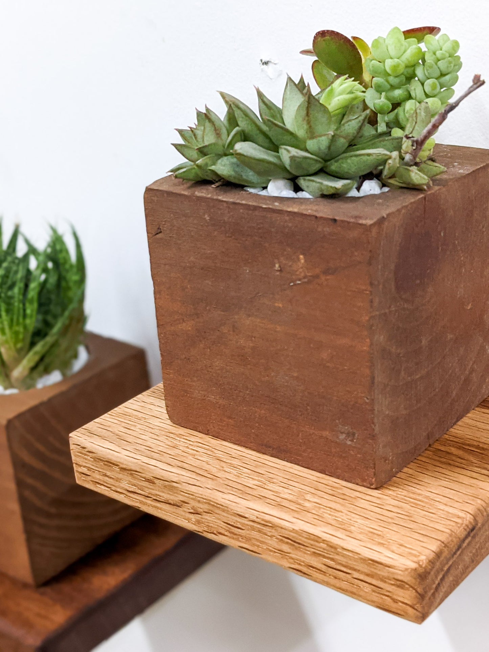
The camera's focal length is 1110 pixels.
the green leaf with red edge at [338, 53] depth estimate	46.8 centimetres
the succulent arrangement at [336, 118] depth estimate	44.9 centimetres
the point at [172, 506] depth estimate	46.7 centimetres
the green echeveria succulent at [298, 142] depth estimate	43.6 centimetres
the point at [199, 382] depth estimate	48.4 centimetres
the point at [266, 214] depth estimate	42.8 centimetres
